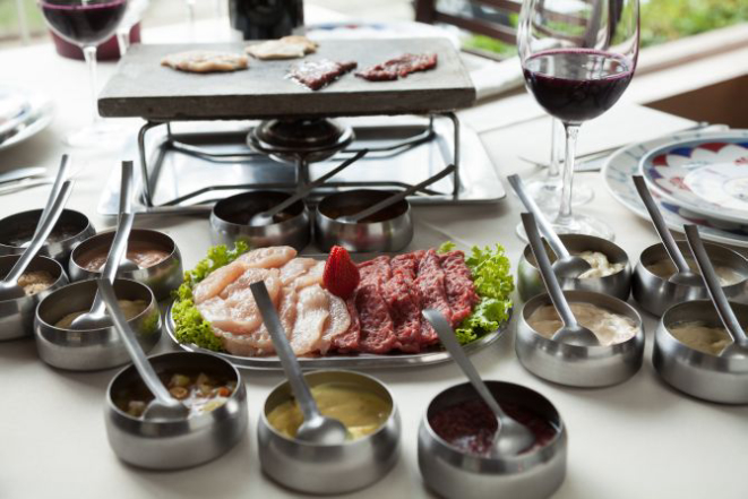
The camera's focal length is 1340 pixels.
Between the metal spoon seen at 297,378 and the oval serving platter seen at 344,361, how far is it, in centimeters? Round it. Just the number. 8
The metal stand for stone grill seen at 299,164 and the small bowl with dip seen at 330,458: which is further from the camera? metal stand for stone grill
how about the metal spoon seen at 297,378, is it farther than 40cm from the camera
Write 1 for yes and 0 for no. 1
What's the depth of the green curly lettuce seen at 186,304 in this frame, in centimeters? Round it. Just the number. 98
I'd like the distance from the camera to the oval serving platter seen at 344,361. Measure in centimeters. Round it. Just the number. 93
